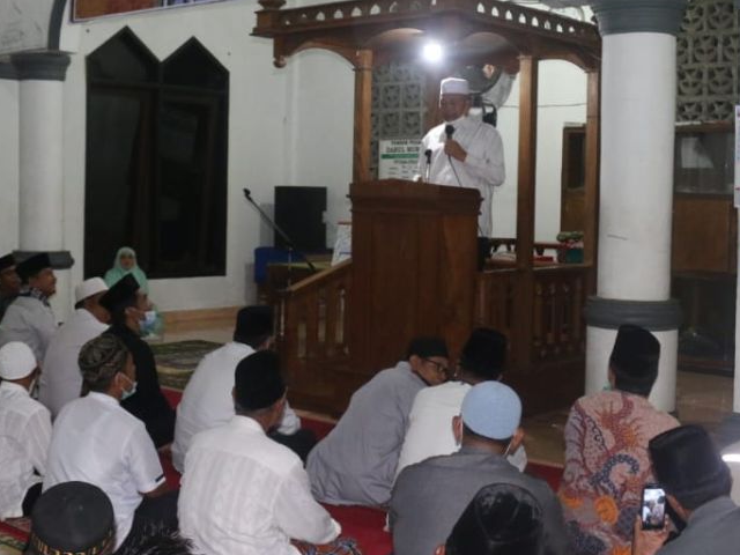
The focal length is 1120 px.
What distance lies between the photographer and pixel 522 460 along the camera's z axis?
4109mm

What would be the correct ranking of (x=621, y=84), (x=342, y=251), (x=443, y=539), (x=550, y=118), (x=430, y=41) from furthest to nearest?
(x=550, y=118)
(x=342, y=251)
(x=430, y=41)
(x=621, y=84)
(x=443, y=539)

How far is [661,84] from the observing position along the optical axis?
4.84m

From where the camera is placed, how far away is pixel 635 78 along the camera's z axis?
482 centimetres

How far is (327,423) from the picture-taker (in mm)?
5825

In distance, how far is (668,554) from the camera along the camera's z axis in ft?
6.74

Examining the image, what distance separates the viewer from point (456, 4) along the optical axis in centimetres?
525

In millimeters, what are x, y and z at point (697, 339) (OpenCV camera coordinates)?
(2138, 402, 7349)

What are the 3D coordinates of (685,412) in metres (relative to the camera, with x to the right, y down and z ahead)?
(1.68, 0.72, 6.03)

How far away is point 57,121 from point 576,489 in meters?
5.80

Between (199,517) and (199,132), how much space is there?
7.19 m

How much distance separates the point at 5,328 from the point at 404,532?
4101mm

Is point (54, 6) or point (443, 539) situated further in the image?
point (54, 6)

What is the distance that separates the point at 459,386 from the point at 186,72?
6.91m

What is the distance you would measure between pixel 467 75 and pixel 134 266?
2924 millimetres

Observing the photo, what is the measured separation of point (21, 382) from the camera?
404 cm

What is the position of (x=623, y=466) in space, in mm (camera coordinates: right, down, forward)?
(750, 557, 3344)

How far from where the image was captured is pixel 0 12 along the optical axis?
26.6 feet

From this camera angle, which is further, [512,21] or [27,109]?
[27,109]

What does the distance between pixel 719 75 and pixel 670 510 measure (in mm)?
5416

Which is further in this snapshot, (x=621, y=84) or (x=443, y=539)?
(x=621, y=84)

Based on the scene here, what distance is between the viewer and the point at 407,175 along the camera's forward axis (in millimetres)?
9682

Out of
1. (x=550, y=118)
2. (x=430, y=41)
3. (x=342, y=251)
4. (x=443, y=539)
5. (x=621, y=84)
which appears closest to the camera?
(x=443, y=539)
